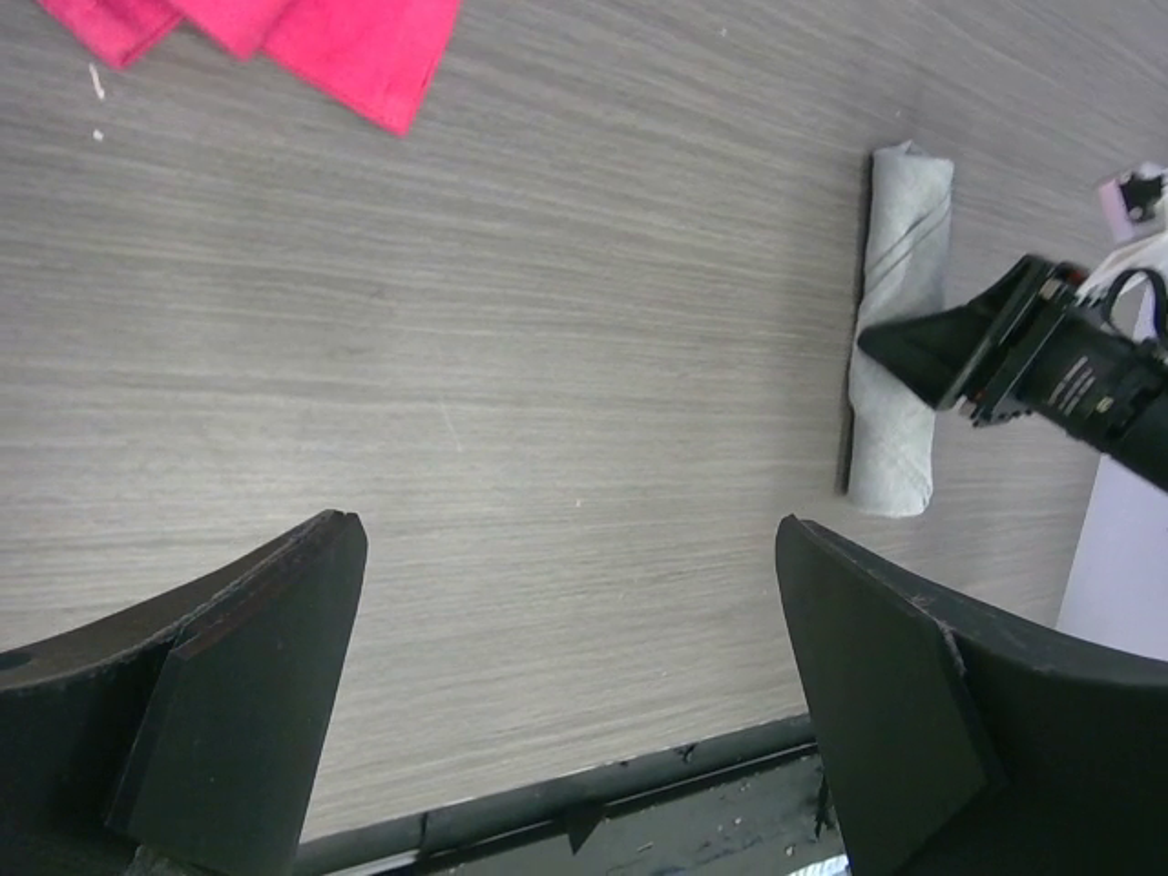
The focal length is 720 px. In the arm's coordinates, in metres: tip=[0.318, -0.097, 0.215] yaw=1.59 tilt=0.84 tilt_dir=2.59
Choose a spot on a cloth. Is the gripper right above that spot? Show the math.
Cloth: at (889, 484)
Spot straight below the gripper: (338, 403)
Error right in the image ≈ 0.351 m
Error up in the image ≈ -0.078 m
Image right, in the arm's axes = (cos(yaw), sin(yaw)) = (cos(1.59), sin(1.59)) = (-0.019, 1.000)
Image up, in the arm's axes = (-sin(yaw), cos(yaw)) = (-1.000, -0.019)
Move = error right · image right + error up · image up = 0.351 · (-0.019, 1.000) + (-0.078) · (-1.000, -0.019) = (0.071, 0.352) m
Goal = tip + move = (0.318, -0.097) + (0.071, 0.352) = (0.389, 0.255) m
Length of the move = √(0.071² + 0.352²) = 0.359 m
Lined up (within 0.02 m)? 0.359 ≥ 0.02, so no
